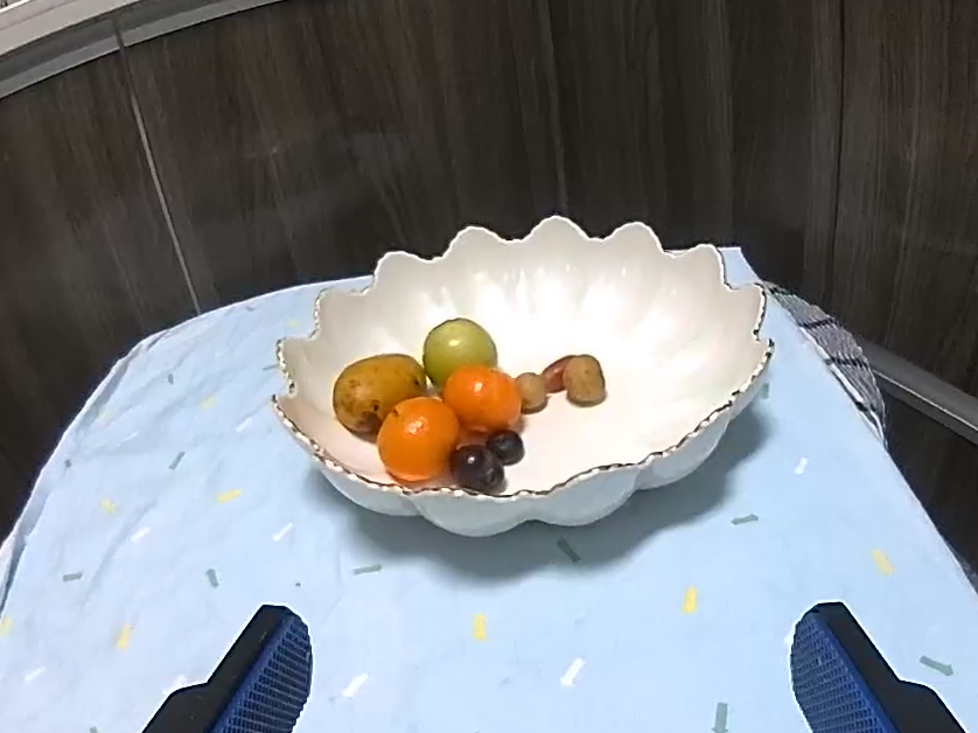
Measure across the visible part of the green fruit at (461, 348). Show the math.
Actual size ≈ 4.4 cm
Edges: (424, 366), (488, 335)
Size in pixels = √((488 - 424)² + (366 - 335)²) = 71 px
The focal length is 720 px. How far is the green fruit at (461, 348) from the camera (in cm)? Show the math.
Depth = focal length × actual size / size in pixels = 720 × 4.4 / 71 = 44.6 cm
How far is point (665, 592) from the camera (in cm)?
32.3
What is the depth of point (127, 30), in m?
0.48
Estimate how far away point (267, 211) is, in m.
0.65
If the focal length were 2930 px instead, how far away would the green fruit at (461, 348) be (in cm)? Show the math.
Depth = focal length × actual size / size in pixels = 2930 × 4.4 / 71 = 181.6 cm
